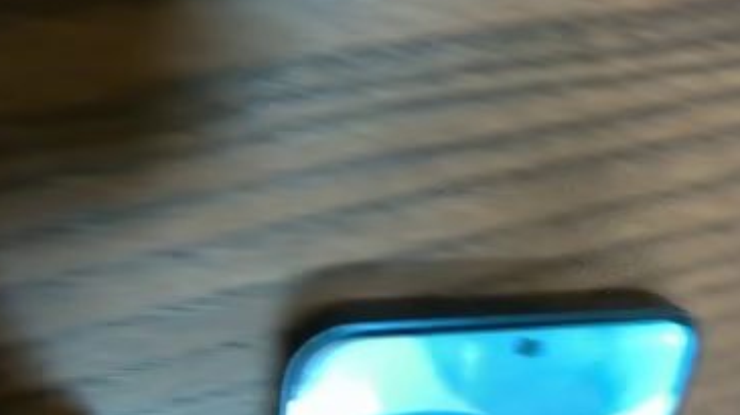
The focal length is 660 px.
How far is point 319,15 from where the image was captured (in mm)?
85

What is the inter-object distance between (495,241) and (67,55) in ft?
0.208

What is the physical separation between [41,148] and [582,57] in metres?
0.073

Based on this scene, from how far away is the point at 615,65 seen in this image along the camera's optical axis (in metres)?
0.100

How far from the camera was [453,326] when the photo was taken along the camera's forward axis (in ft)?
0.332

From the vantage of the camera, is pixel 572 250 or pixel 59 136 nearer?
pixel 59 136

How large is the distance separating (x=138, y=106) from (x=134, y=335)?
3.1 cm

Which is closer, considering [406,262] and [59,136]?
[59,136]

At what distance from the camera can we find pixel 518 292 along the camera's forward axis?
0.109m

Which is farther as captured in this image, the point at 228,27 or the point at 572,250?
the point at 572,250

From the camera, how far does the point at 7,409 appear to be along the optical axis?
88 mm

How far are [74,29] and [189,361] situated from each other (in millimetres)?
45

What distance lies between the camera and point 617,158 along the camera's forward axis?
0.349 feet

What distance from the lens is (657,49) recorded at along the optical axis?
10.2cm

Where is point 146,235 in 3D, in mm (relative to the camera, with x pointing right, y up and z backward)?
(-28, -4, -87)

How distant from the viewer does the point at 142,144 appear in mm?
83

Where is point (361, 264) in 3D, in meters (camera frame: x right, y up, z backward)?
(-0.001, -0.009, -0.098)

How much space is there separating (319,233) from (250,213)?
0.010 meters

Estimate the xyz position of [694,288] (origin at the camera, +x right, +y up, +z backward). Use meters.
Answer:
(0.064, -0.016, -0.123)

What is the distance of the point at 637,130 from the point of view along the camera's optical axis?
106 millimetres

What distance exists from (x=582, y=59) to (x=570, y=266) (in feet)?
0.113
